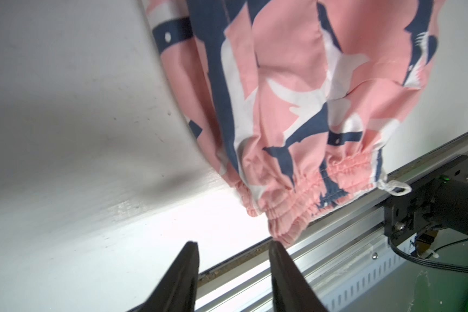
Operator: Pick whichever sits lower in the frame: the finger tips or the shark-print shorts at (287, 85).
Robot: In the frame, the finger tips appear lower than the shark-print shorts at (287, 85).
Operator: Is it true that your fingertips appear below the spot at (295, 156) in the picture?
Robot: Yes.
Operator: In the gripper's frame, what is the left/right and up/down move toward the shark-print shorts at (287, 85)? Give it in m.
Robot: You'd move 0.035 meters to the right and 0.067 meters up.
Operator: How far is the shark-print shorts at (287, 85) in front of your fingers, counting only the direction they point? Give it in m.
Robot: Something like 0.065 meters.
